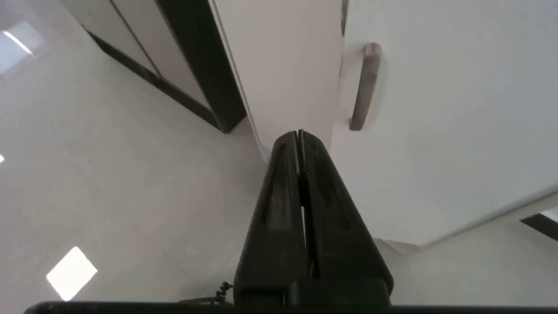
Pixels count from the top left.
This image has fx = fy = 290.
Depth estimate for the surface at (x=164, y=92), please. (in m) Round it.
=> 1.14 meters
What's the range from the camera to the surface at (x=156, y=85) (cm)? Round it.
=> 114 centimeters
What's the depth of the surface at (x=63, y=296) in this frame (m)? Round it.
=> 0.87 meters
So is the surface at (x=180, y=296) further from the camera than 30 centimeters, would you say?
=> yes
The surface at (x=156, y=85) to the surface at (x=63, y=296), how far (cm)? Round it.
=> 79 centimeters
